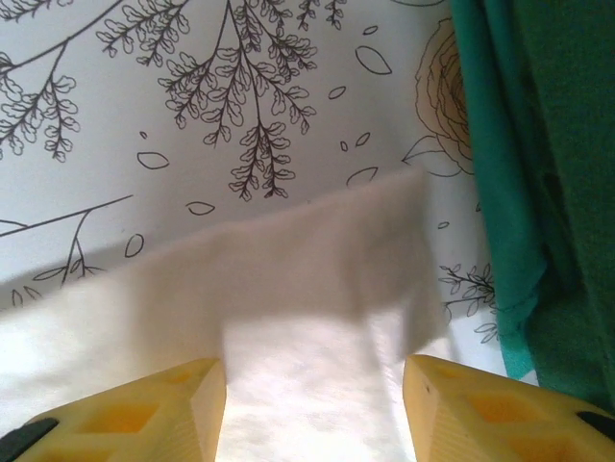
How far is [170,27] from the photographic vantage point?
0.082m

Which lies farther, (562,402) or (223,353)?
(223,353)

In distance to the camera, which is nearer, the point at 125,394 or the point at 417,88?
the point at 125,394

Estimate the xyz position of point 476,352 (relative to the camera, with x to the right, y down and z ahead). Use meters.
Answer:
(0.048, 0.036, 0.109)

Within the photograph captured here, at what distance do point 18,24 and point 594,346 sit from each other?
0.141 m

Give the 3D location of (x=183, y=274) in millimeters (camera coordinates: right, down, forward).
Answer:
(-31, 11, 92)

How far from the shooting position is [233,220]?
0.092m

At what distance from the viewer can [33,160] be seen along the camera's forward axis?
8.3 centimetres

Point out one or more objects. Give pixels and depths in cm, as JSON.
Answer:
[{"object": "dark green t-shirt", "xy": [548, 192], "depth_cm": 8.5}]

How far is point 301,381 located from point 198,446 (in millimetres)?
35

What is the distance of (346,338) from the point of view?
0.334 feet

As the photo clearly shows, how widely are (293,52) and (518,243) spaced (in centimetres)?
7.1

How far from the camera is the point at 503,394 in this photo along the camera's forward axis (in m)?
0.071

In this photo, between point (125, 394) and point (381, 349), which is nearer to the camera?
point (125, 394)

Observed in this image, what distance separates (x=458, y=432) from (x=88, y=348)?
3.36 inches

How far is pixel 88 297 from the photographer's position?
0.090 metres

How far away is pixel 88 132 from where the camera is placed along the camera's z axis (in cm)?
8.3

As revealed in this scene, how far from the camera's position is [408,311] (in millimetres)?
103
